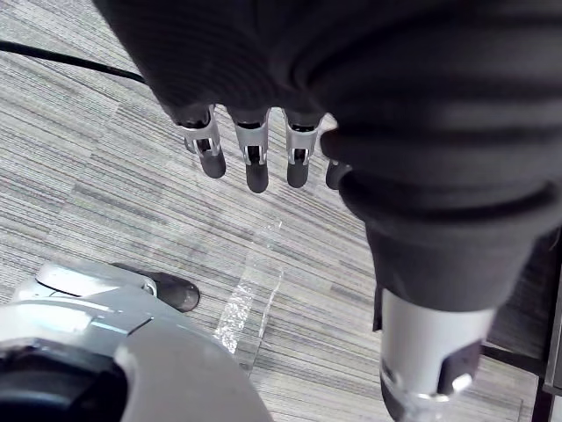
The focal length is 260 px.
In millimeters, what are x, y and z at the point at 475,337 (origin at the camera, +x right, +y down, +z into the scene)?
(55, 34, 77)

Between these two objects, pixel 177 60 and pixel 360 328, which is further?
pixel 360 328

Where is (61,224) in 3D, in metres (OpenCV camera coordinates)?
(-0.431, 0.005, 0.496)

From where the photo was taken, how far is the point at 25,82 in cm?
48.5

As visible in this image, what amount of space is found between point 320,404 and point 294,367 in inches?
4.86

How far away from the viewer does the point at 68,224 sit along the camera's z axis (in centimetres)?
50.0

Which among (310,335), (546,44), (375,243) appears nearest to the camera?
(546,44)

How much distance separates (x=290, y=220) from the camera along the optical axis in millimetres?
651

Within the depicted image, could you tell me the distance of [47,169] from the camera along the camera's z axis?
49.2 cm

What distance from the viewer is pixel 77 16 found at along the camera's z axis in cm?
51.9

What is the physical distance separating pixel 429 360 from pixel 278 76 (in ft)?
0.311

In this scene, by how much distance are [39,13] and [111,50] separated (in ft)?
0.466

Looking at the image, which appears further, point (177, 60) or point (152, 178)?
point (152, 178)

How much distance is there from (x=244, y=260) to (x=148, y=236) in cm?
20.6

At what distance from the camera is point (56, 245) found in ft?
1.616

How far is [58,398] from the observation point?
140 mm

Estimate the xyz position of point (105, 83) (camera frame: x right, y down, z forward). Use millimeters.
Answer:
(-371, -280, 531)

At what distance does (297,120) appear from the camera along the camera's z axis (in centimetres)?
14.9

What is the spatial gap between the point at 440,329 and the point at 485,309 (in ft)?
0.043

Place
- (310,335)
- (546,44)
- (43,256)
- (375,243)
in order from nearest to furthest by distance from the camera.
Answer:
(546,44), (375,243), (43,256), (310,335)

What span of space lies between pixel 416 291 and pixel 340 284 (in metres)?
0.648

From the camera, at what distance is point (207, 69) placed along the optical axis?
0.256 feet

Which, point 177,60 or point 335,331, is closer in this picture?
point 177,60
